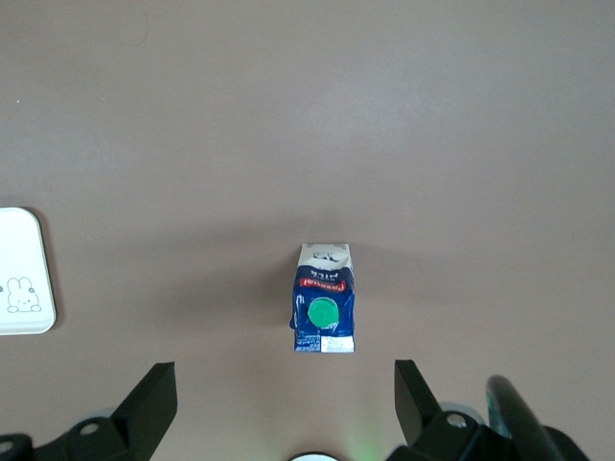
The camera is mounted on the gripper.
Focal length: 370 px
[request] For the green cap, what's the left/right correction for the gripper? Round it.
[reply] Right: 1 inch
[request] Still short of the green cap after the jaws advance 7 inches straight ahead? True or false?
[reply] True
